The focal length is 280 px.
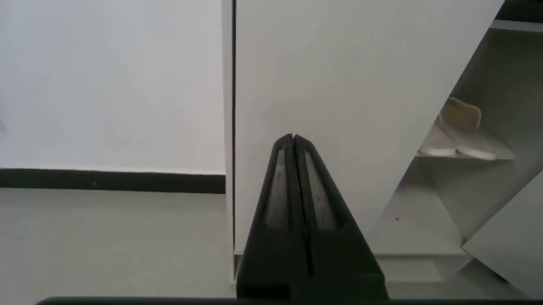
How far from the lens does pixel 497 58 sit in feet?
1.70

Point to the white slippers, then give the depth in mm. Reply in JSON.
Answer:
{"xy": [458, 135], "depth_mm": 468}

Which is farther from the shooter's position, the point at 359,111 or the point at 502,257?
the point at 502,257

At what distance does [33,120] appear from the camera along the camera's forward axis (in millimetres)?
615

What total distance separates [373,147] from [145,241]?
56.9 cm

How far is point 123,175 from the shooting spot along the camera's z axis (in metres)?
0.72

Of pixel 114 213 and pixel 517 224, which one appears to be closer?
pixel 517 224

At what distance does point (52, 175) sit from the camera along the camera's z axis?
2.328ft

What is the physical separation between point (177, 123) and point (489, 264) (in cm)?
69.2

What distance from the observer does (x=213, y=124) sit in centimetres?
63.2

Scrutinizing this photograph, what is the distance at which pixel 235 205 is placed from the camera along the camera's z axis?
387mm

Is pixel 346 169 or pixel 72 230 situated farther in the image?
pixel 72 230

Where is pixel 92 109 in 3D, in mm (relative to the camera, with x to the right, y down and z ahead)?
(-384, -98, 599)

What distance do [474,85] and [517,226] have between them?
284 millimetres

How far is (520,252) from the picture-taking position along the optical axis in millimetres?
472

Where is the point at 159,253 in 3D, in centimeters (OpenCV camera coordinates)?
(-25.4, 22.7, 63.6)

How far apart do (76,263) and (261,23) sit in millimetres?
659

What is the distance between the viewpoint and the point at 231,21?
22.7 centimetres
